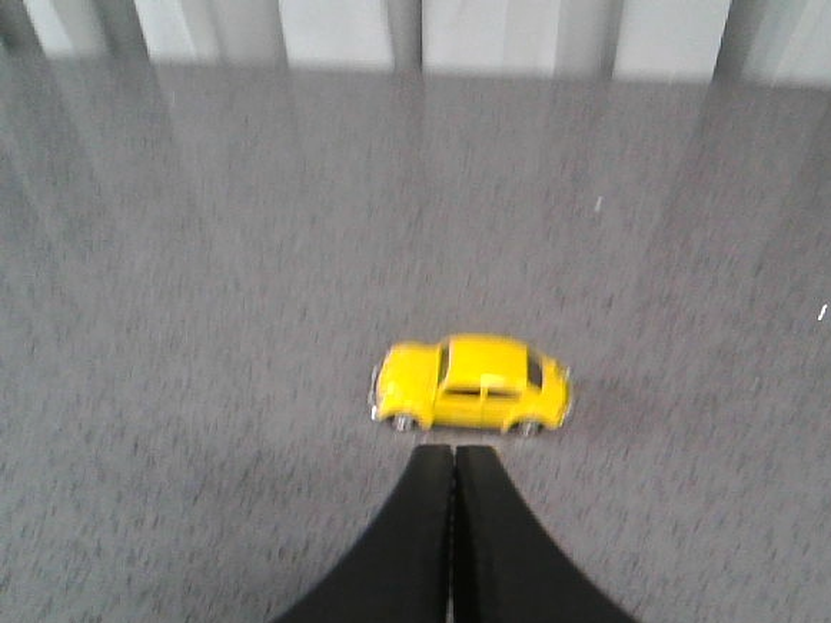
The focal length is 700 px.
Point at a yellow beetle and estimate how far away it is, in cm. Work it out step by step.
Location: (468, 379)
Endpoints: (373, 380), (570, 386)
Span in pixels = sqrt((570 - 373)^2 + (386 - 380)^2) = 197 px
Real span: about 11.1 cm
Depth = focal length * real span / span in pixels = 700 * 11.1 / 197 = 39.4 cm
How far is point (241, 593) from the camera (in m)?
0.327
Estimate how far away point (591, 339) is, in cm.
44.0
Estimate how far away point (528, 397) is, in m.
0.374
